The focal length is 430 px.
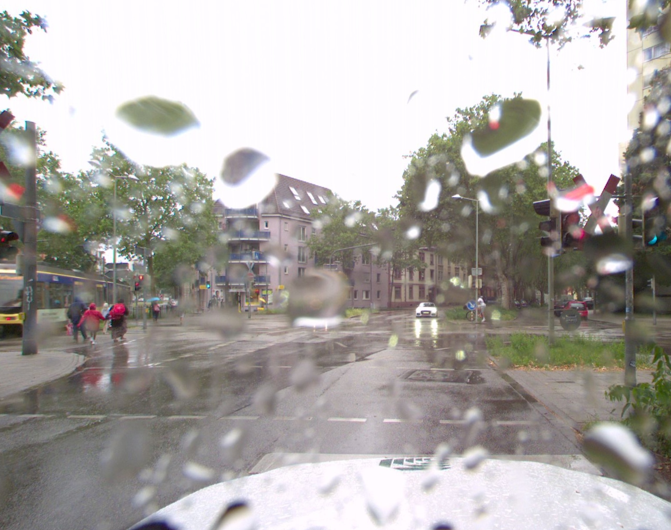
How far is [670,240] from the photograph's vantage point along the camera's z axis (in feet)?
19.3

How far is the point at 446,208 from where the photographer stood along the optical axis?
32970 millimetres

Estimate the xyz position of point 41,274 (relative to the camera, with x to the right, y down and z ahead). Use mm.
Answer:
(-5406, 210, 9198)

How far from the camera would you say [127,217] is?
3634 centimetres

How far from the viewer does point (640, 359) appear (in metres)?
8.34

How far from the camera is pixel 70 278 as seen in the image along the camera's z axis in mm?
26234

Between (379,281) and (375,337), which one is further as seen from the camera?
(379,281)

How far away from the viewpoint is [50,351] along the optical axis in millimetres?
14855

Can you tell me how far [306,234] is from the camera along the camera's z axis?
59.5 metres

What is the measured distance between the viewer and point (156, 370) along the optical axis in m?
9.92

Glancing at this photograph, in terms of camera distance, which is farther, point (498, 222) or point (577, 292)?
point (498, 222)

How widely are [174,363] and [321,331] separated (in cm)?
2000

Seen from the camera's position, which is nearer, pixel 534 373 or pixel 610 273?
pixel 534 373

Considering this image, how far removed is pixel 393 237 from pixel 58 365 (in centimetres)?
5457

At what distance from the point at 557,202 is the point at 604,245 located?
1036 millimetres

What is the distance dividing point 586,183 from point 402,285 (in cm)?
6953

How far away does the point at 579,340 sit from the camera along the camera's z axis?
10682 mm

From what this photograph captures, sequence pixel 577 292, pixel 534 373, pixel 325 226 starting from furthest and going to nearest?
pixel 325 226 > pixel 534 373 > pixel 577 292

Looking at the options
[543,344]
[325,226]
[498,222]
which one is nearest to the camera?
[543,344]

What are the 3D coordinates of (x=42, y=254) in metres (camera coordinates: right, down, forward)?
(-5.46, -0.16, 9.35)

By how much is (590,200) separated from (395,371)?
468 cm

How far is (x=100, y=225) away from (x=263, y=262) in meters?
22.4

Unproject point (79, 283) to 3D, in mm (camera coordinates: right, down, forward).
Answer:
(-14356, 1181, 27709)
